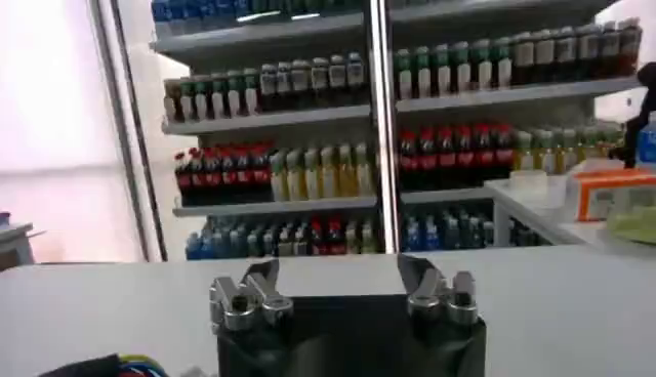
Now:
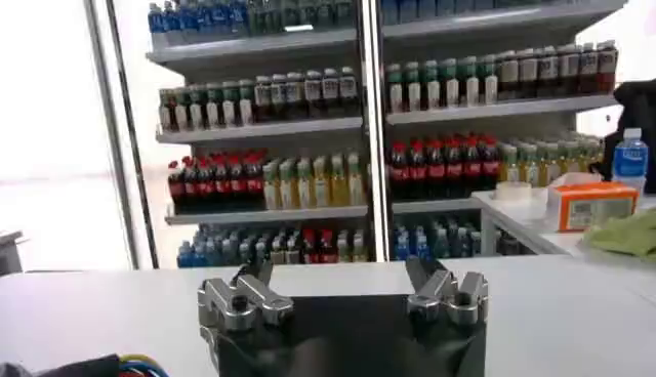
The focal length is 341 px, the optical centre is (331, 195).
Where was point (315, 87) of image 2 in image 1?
[321, 75]
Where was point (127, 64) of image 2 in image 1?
[131, 55]
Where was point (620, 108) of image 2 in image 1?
[643, 90]
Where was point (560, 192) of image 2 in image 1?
[579, 179]
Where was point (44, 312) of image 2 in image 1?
[48, 307]
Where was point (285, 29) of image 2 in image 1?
[291, 16]
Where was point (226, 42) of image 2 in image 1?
[230, 30]
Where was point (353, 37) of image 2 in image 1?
[360, 22]
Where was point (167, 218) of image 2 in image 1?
[175, 210]
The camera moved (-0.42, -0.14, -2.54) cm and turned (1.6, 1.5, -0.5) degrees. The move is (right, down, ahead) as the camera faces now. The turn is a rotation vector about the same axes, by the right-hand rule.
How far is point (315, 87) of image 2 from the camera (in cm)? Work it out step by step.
Same point in image 1: (321, 75)
Lens distortion: small
With the camera's turn undone = (321, 75) rotated by (-1.6, -1.5, 0.5) degrees = (313, 85)
Parallax in x = 313 - 315 = -2 px, too small to triangulate
Depth ≈ 138.4 cm
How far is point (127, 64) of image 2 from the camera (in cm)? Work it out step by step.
Same point in image 1: (131, 55)
Lens distortion: small
With the camera's turn undone = (131, 55) rotated by (-1.6, -1.5, 0.5) degrees = (122, 62)
Parallax in x = 122 - 127 = -5 px, too small to triangulate
Depth ≈ 198.2 cm
